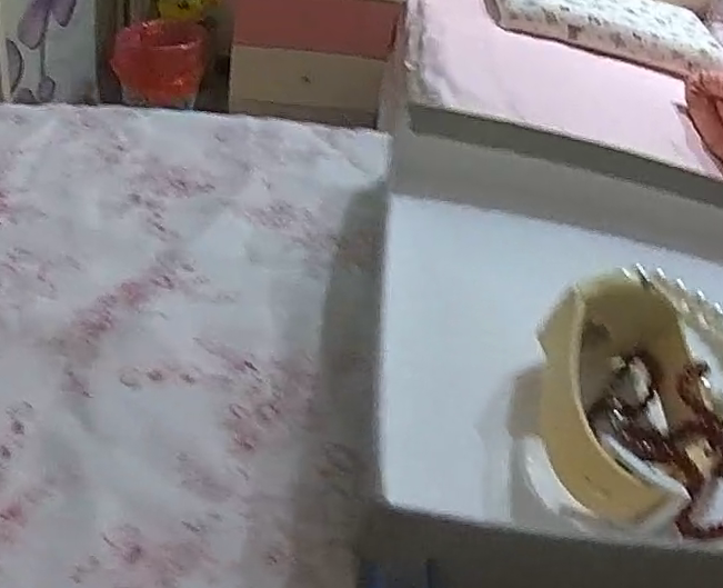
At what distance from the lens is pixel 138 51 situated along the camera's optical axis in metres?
1.702

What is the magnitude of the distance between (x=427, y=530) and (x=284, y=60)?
1.838m

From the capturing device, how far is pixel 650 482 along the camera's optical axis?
0.516 ft

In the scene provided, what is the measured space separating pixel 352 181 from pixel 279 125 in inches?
2.54

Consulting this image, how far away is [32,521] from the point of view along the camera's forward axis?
151 millimetres

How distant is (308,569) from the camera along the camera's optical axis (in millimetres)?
154

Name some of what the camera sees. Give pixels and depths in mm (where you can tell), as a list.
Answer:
- dark red bead string (719, 470)
- bed (570, 41): 1585 mm
- grey tray (712, 575): 138 mm
- cream watch (592, 410)

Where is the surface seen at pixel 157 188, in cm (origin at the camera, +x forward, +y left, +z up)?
(27.7, 8.5, 4.6)

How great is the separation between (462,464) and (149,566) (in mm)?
89

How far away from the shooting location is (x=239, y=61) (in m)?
1.825

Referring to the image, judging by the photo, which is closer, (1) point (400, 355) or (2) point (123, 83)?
(1) point (400, 355)

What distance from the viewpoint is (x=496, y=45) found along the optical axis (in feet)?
4.841

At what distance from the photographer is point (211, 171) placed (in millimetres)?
292

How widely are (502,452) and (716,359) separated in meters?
0.112

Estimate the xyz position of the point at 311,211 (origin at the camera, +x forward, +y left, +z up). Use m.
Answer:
(0.276, 0.020, 0.034)

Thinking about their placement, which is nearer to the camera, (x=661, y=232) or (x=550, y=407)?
(x=550, y=407)

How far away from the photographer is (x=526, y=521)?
17.0 centimetres

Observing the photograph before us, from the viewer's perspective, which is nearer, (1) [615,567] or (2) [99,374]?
(1) [615,567]
